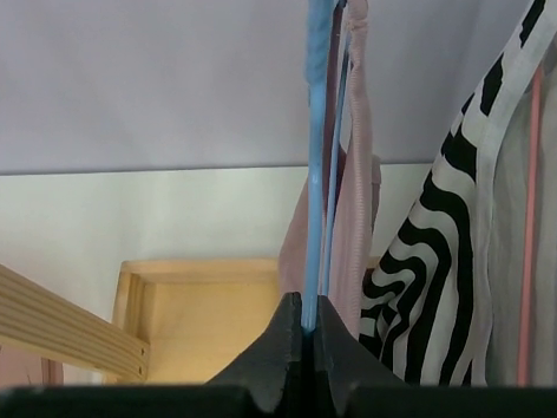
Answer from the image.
how far away is the point at (119, 90) from the camera in this shot
21.3 inches.
If I drew a straight line from the point at (473, 243) to the point at (119, 90), how long would it be?
16.4 inches.
Between the point at (473, 243) and the point at (515, 181), which is at greater depth?
The point at (473, 243).
What's the z-distance of the point at (485, 298) from the camera?
11.1 inches.
Give an estimate of the distance between the point at (511, 247) and the point at (515, 181).
1.6 inches.
hey which is further back, the point at (486, 299) or the point at (281, 2)
The point at (281, 2).
What is the Euclidean distance between the point at (485, 298) and the point at (486, 299)?
0.1 inches.
